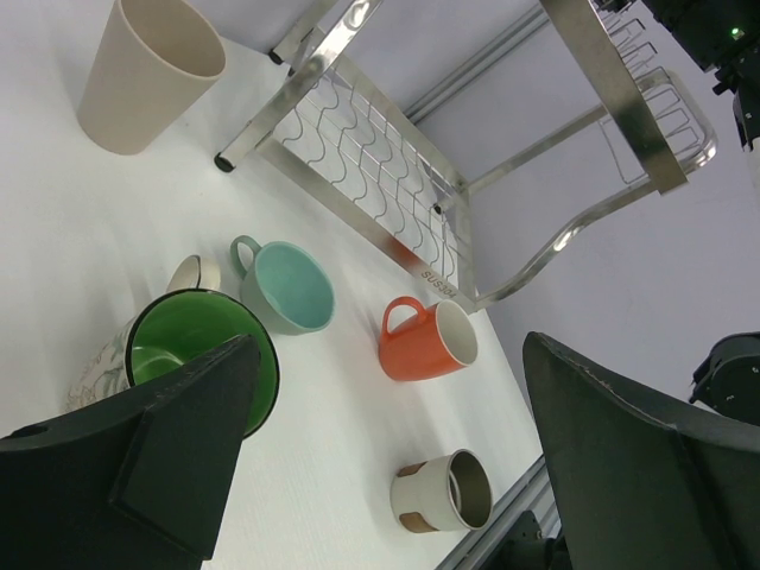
(1) For a time-of-flight sensor at the lens, would the orange mug at (434, 343) or the beige cup at (131, 76) return its echo earlier? Answer the orange mug at (434, 343) or the beige cup at (131, 76).
Solution: the beige cup
(2) A crop window is centered on the green-lined mug at (286, 287). To re-center it on the beige cup at (131, 76), which way should it slide, left or right?
Solution: left
(3) Trimming the picture from its left side, which would disappear sooner: the orange mug at (434, 343) or the green-lined mug at (286, 287)?
Solution: the green-lined mug
(4) Which way should the beige cup at (131, 76) slide to get closer to the centre of the photo, right or left?
Solution: right
(5) If a torch held at the camera lights two identical objects, which ends up lit more weakly, the beige cup at (131, 76) or the orange mug at (434, 343)?
Solution: the orange mug
